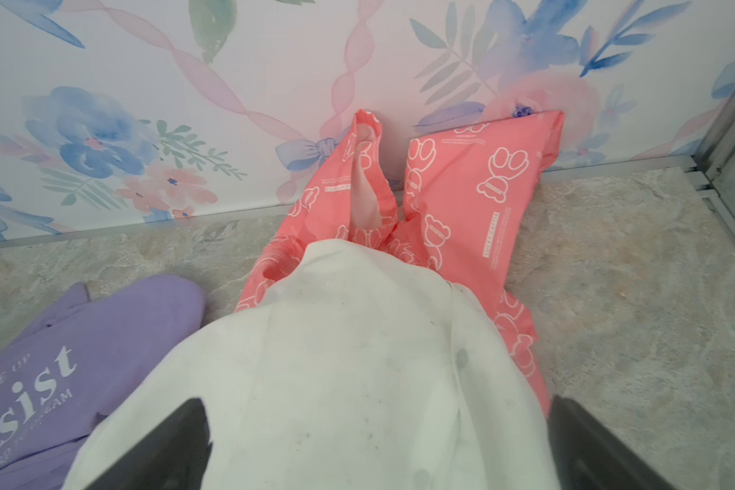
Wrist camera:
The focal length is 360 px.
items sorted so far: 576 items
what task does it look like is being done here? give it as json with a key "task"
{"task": "handling or sorting soft items like cloth and bags"}
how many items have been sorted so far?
576 items have been sorted so far.
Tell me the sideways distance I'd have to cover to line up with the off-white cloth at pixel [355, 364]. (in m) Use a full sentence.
Measured sideways from the fingers, the position of the off-white cloth at pixel [355, 364] is 0.015 meters left.
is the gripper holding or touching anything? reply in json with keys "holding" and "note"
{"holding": "unclear", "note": "the whitish fabric is between the jaws, but no firm grip can be seen"}
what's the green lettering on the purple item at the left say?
the lettering isn't green, it's white, and the big part that shows reads "sist".
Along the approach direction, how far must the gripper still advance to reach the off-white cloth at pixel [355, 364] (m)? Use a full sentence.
Along where the gripper points, the separation between its tips and the off-white cloth at pixel [355, 364] is 0.109 meters.
